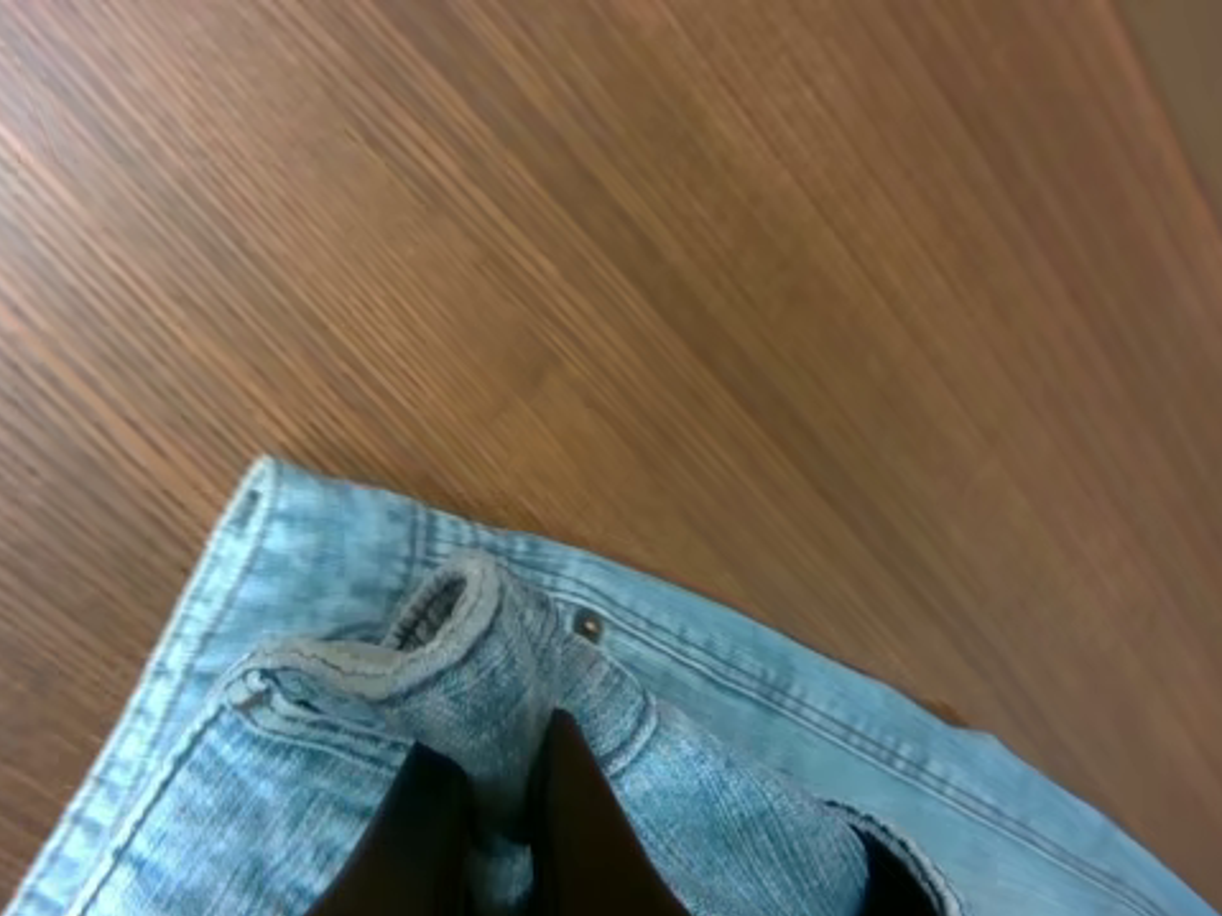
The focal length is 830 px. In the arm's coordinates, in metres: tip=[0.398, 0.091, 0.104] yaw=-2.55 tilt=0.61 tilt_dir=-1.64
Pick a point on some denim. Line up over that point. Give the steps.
Denim: pixel (771, 756)
Where the gripper would land: (320, 604)
Error right in the image ≈ 0.141 m
Error up in the image ≈ -0.056 m
Image right, in the arm's axes = (cos(yaw), sin(yaw)) = (cos(-2.55), sin(-2.55)) = (-0.830, -0.558)
Image up, in the arm's axes = (-sin(yaw), cos(yaw)) = (0.558, -0.830)
Move = error right × image right + error up × image up = 0.141 × (-0.830, -0.558) + (-0.056) × (0.558, -0.830) = (-0.148, -0.032) m
Target = tip + move = (0.398, 0.091) + (-0.148, -0.032) = (0.250, 0.059) m
Distance to move = √((-0.148)² + (-0.032)²) = 0.151 m
Already lined up (within 0.02 m)? 0.151 ≥ 0.02, so no
